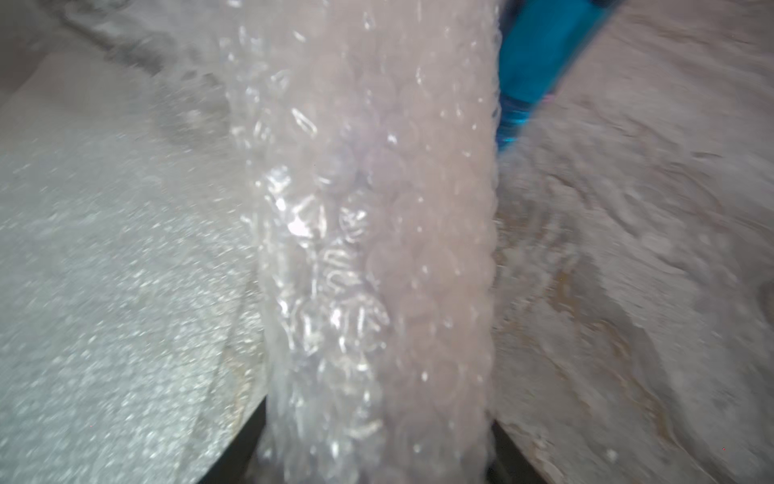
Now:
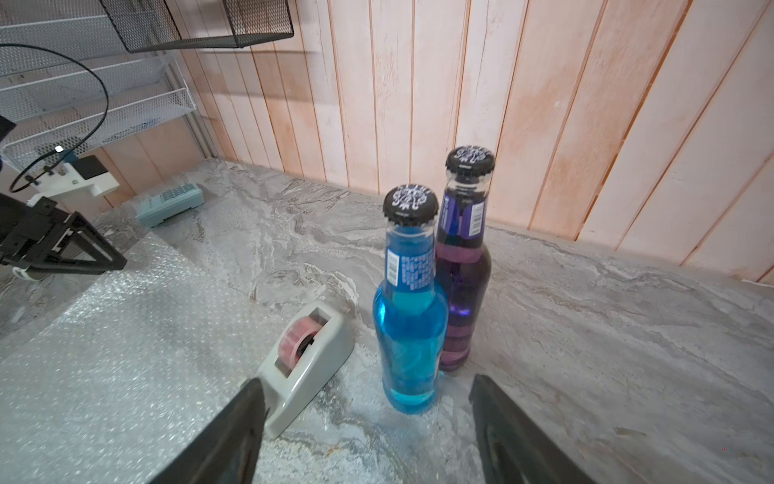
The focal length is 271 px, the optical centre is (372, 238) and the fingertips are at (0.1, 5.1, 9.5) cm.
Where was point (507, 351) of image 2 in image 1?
[593, 90]
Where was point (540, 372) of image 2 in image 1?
[626, 109]
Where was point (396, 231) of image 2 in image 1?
out of view
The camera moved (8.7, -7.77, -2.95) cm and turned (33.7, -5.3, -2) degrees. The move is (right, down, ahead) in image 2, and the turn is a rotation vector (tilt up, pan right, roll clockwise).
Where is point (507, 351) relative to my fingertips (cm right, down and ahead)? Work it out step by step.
Same point in image 1: (593, 90)
Lens distortion: small
Without the rotation = (593, 90) rotated by (-33.7, 5.3, 2) degrees = (610, 266)
Disparity in x = 610 − 507 = 103 px
Pixels from centre = 610 − 372 = 238 px
Depth = (focal length × move right − pixels from centre × move ahead) ÷ disparity = (271 × 8.7 − 238 × (-2.95)) ÷ 103 = (2357.7 − (-702.1)) ÷ 103 = 3059.8 ÷ 103 = 29.7 cm
Right of the camera ≈ 14.9 cm
Down from the camera ≈ 11.5 cm
Offset = (right, down, depth) − fingertips = (14.9, 11.5, 29.7) − (0.1, 5.1, 9.5) = (14.8, 6.4, 20.2) cm
Would closing now pinch that exact spot? no
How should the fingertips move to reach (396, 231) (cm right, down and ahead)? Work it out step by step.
Same point in image 1: out of view, so can't triangulate
Depth by eye ≈ 13.7 cm
Right of the camera = (x − centre x) × depth ÷ focal length = (396 − 372) × 13.7 ÷ 271 = 1.2 cm
Down from the camera = (y − centre y) × depth ÷ focal length = (231 − 238) × 13.7 ÷ 271 = -0.4 cm
Offset = (right, down, depth) − fingertips = (1.2, -0.4, 13.7) − (0.1, 5.1, 9.5) = (1.1, -5.5, 4.2) cm
Would closing now pinch that exact spot? no
